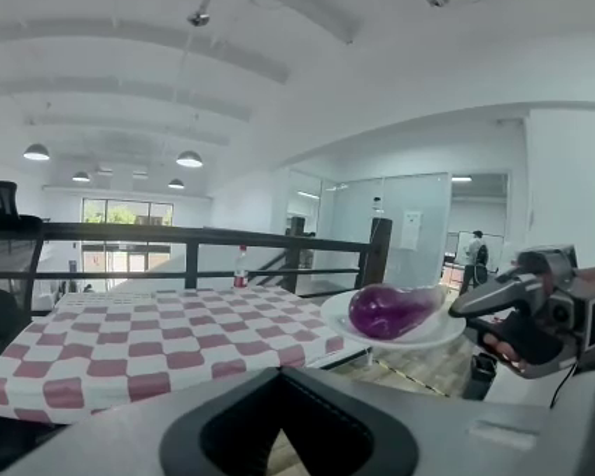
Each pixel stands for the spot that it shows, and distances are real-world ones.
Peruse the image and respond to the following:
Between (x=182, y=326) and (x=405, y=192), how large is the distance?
441.7cm

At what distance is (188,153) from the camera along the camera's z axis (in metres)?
4.01

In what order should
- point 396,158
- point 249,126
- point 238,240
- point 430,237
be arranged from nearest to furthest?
point 238,240 → point 430,237 → point 396,158 → point 249,126

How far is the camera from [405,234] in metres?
3.93

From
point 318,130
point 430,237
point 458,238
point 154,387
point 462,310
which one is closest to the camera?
point 462,310

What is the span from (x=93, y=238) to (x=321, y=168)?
15.403ft

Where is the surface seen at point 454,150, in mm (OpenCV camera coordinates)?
(2681, -1551, 3195)

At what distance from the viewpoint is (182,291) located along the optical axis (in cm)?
86.9

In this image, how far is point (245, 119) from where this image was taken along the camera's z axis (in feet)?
15.25

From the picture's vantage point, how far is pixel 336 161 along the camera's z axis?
4817 millimetres

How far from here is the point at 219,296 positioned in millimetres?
898

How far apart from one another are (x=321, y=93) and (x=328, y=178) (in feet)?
8.13

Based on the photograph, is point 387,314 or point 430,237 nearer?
point 387,314

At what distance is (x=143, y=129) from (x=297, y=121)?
3692 mm

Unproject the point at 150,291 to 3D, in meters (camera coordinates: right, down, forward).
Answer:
(-0.655, 0.228, 0.789)

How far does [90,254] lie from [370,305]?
702.1cm

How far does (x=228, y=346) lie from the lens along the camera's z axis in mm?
506

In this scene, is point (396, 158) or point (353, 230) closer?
point (396, 158)

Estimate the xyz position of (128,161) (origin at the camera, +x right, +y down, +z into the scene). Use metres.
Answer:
(-4.475, -2.236, 4.625)

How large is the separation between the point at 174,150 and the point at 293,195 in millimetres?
3429

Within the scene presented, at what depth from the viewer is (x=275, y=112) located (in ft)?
12.76

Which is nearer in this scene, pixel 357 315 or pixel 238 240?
pixel 357 315

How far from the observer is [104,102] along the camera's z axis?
3.13 m
